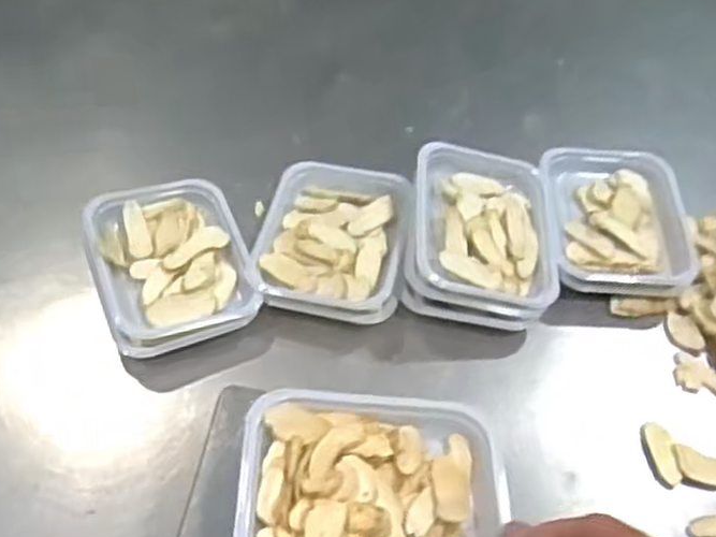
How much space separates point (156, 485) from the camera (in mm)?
578

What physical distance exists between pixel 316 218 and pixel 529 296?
18.6 cm

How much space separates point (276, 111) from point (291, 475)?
1.499 feet

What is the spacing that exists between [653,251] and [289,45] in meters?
0.42

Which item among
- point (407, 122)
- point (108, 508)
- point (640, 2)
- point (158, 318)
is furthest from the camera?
point (640, 2)

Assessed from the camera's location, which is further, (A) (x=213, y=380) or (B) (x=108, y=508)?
(A) (x=213, y=380)

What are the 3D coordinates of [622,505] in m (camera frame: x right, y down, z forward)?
(0.189, 0.170, 0.587)

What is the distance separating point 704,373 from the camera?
2.164ft

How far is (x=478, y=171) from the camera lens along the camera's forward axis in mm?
718

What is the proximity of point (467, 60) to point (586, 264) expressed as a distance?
0.29 m

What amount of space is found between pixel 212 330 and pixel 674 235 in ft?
1.30

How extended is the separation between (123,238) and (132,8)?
35.1cm

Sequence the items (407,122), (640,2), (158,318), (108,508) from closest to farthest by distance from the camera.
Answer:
(108,508), (158,318), (407,122), (640,2)

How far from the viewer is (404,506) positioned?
0.45m

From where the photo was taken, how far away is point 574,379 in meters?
0.65

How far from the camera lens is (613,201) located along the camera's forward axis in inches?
28.21

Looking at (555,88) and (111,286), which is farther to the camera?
(555,88)

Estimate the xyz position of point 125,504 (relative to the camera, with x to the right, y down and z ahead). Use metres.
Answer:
(-0.166, 0.168, 0.569)

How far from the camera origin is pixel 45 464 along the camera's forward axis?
57.9 cm

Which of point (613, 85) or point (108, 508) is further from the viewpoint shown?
point (613, 85)

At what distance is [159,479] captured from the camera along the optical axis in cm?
58.1

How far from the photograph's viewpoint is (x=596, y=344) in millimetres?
670

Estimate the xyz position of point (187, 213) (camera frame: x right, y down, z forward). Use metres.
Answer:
(-0.143, -0.046, 0.684)
